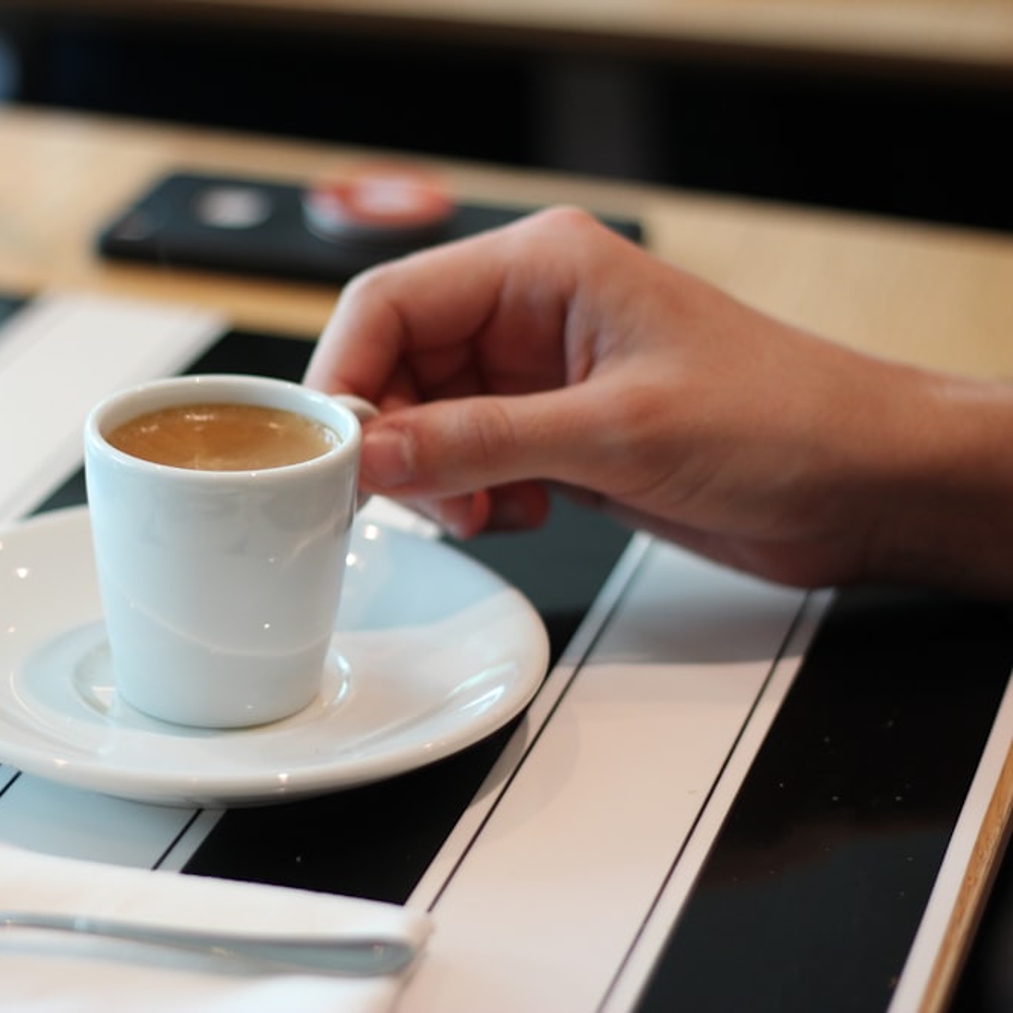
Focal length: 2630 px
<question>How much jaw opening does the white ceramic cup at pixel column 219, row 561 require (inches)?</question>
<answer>1.9 in</answer>
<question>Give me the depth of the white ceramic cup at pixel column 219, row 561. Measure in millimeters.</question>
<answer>504 mm</answer>
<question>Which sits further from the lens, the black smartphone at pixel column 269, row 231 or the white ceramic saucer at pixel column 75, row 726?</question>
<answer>the black smartphone</answer>
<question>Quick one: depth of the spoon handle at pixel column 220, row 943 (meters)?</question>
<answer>0.454 m</answer>
